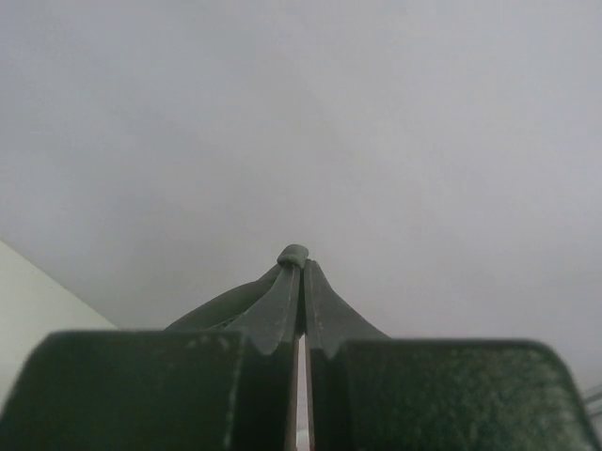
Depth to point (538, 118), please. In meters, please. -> 0.426m
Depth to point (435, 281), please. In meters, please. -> 0.536m
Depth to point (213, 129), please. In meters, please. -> 0.486m
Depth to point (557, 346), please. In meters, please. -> 0.549m
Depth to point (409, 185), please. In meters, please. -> 0.481m
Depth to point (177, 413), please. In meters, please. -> 0.029m
